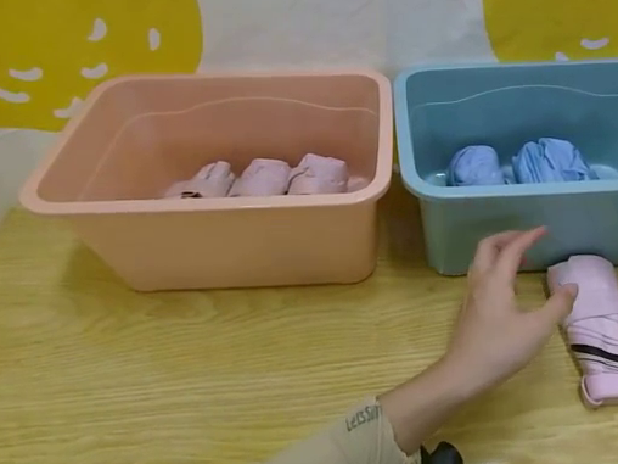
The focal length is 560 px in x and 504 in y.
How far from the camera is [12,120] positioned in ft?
2.330

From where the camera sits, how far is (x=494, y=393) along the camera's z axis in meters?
0.537

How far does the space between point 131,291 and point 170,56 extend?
11.26 inches

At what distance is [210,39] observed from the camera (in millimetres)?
620

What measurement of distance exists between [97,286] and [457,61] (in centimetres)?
48.5

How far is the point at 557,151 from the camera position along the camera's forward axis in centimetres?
62.8

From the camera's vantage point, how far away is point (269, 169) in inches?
27.75

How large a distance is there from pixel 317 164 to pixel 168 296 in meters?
0.224

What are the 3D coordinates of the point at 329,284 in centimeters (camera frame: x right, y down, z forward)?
(2.4, 6.4, 64.2)

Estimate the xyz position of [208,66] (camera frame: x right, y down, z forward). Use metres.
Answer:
(-0.112, -0.206, 0.645)

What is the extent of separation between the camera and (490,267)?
0.461 metres

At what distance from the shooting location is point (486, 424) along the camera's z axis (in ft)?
1.693

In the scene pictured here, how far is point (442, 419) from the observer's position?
1.360 ft

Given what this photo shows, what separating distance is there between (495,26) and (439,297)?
1.097ft

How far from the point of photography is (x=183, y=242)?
2.061 feet

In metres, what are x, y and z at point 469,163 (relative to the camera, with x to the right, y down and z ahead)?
(0.196, -0.092, 0.671)

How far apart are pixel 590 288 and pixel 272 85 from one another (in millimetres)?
436
